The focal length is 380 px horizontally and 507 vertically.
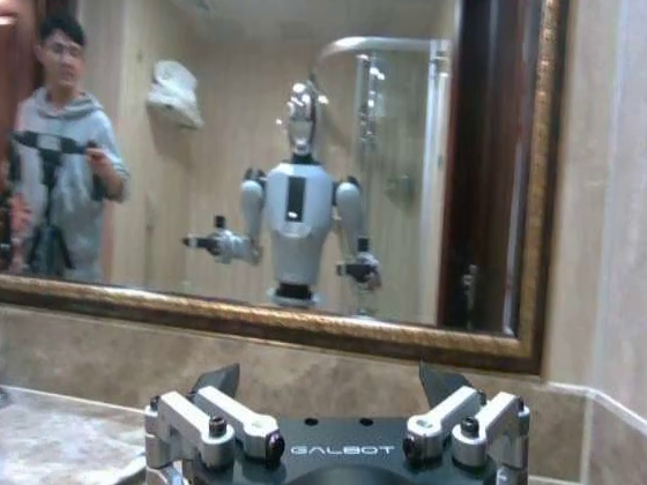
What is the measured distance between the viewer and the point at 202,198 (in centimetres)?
304.6

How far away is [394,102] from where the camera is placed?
8.107 feet

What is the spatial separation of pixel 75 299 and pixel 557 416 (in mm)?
890

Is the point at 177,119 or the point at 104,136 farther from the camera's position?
the point at 177,119

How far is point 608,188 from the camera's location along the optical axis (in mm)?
643

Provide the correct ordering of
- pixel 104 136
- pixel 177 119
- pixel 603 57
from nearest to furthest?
pixel 603 57 < pixel 104 136 < pixel 177 119

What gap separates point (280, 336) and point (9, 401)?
0.518m

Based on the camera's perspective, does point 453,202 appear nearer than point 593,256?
No

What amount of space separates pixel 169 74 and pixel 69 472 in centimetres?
239.1

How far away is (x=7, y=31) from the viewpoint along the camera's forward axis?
2.081m

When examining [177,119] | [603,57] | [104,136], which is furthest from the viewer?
[177,119]

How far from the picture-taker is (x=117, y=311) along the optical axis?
0.711 m

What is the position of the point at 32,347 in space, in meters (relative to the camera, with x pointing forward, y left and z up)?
(0.733, 0.587, -0.158)

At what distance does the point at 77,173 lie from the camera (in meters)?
1.571

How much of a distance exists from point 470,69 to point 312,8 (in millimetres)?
1434

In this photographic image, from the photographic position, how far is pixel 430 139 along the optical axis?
2250 millimetres

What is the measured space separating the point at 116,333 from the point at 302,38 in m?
2.679

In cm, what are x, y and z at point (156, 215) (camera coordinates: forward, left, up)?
(262.1, 118.2, 14.3)

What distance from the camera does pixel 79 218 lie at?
159.2cm

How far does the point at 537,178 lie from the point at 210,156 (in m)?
2.779

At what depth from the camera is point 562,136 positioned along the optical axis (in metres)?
0.661

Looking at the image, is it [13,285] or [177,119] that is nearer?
[13,285]

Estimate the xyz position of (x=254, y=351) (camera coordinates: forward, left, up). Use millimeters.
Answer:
(690, 128, -151)
